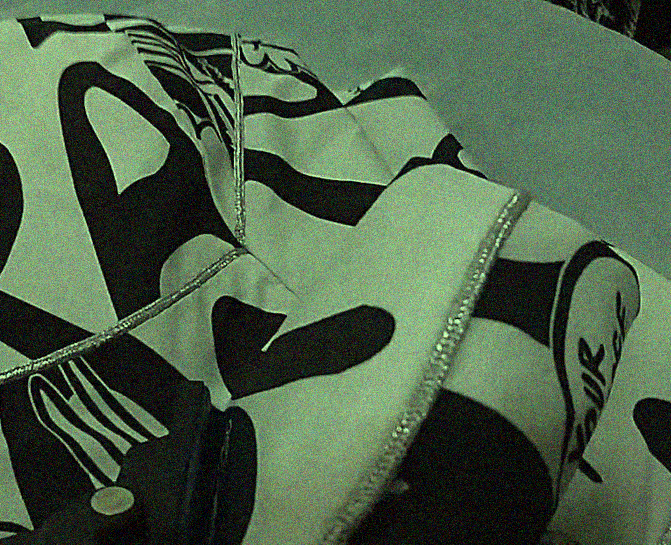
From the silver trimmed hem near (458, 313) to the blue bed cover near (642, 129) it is 224 mm.
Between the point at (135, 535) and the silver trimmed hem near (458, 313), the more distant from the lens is the silver trimmed hem near (458, 313).
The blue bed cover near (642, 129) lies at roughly 244 mm from the camera.
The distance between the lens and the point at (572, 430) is 88 mm.
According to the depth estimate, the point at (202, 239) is 177 mm from the camera.
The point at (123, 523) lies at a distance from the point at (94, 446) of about 79 mm.
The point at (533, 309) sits 94 mm from the camera.
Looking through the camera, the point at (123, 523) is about 66 mm away.
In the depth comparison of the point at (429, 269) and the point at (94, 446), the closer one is the point at (429, 269).
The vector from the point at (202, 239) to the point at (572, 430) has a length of 131 mm.
